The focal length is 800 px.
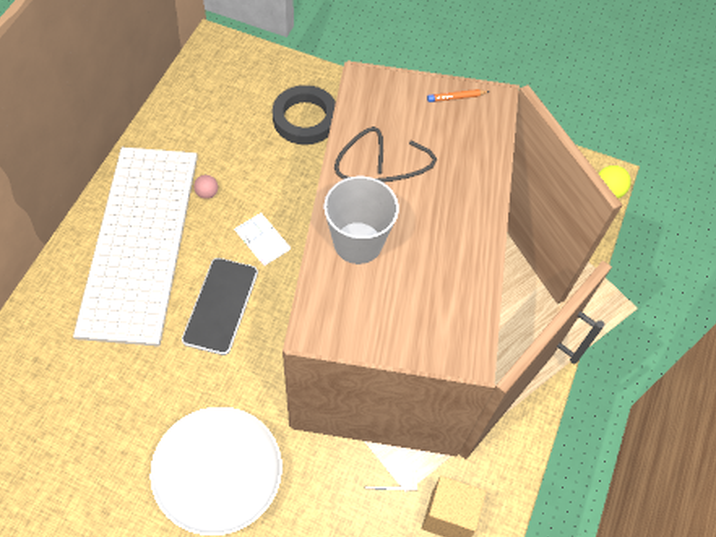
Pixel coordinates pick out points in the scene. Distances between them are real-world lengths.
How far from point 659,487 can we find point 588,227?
2.629 ft

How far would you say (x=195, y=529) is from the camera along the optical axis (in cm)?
103.3

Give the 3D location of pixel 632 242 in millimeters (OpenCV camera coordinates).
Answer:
(819, -77, 2424)

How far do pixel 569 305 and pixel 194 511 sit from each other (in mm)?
566

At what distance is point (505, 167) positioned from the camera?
1.06m

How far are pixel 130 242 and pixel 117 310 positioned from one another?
0.12 m

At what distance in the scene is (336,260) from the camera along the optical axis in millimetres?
979

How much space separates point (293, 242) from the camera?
4.288 ft

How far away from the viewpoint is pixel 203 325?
121.7 centimetres

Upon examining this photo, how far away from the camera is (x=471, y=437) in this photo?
106.3cm

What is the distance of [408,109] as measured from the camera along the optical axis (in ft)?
3.61

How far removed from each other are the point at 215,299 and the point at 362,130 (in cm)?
36.2

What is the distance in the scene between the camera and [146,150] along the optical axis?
4.488ft

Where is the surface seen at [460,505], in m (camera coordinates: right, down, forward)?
(0.132, 0.305, 1.021)

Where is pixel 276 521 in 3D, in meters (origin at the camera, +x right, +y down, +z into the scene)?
(-0.112, 0.348, 1.084)

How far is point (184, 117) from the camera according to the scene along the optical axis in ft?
4.67
